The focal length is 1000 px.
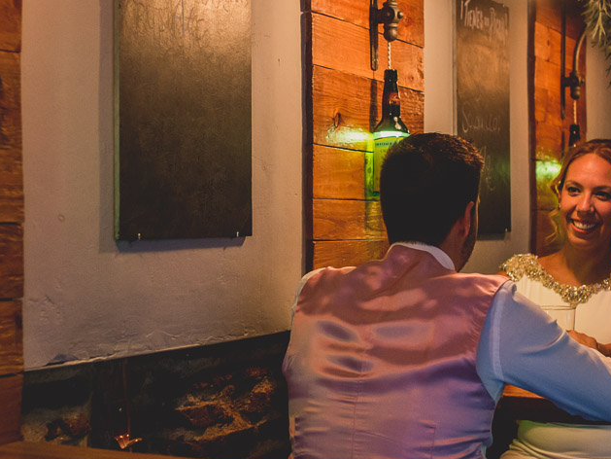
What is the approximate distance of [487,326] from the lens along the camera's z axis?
178cm

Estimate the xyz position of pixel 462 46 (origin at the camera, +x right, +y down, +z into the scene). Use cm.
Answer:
(58, -67, 368)

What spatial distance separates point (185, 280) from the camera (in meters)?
2.36

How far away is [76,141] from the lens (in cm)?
206

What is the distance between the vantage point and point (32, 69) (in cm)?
196

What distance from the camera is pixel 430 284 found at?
6.03ft

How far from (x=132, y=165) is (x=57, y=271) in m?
0.30

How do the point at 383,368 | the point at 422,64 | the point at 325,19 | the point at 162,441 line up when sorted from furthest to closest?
the point at 422,64 > the point at 325,19 > the point at 162,441 > the point at 383,368

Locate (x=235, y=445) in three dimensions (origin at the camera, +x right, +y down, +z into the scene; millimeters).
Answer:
(-175, 540, 2489)

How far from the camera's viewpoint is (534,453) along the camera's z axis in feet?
9.48

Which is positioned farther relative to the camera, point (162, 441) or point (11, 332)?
point (162, 441)

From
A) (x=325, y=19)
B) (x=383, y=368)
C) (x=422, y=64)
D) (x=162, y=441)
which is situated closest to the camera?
(x=383, y=368)

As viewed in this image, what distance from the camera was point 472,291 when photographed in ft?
5.93

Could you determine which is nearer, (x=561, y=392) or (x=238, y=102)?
(x=561, y=392)

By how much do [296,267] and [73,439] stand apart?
0.94 metres

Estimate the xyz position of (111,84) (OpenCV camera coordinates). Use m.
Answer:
(-0.42, -0.31, 2.15)

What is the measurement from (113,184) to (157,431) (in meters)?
0.57

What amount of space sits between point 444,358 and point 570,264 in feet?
5.79

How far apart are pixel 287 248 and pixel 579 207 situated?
1110 millimetres

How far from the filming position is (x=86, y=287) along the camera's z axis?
6.87 ft

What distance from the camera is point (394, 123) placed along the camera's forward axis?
2.93m

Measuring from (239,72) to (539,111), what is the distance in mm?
2210

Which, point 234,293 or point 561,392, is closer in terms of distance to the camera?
point 561,392
